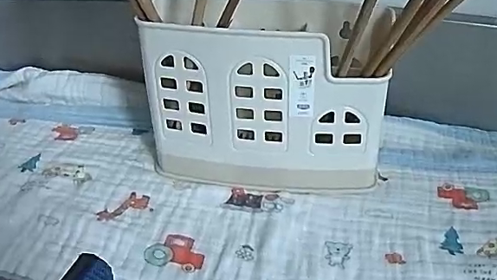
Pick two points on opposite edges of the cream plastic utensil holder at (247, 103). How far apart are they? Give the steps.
Physical size ≈ 18.7 cm
Edges: (147, 90), (385, 98)
Size in the image = sqrt((385 - 147)^2 + (98 - 90)^2) = 238 px
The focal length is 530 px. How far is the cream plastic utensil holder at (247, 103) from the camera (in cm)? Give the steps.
Distance from the camera = focal length * physical size / size in the image = 530 * 18.7 / 238 = 41.6 cm
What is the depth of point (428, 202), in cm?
43.3
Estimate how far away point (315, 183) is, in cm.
43.6
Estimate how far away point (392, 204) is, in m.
0.43
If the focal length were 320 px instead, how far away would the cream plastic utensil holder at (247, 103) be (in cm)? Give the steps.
Distance from the camera = focal length * physical size / size in the image = 320 * 18.7 / 238 = 25.1 cm
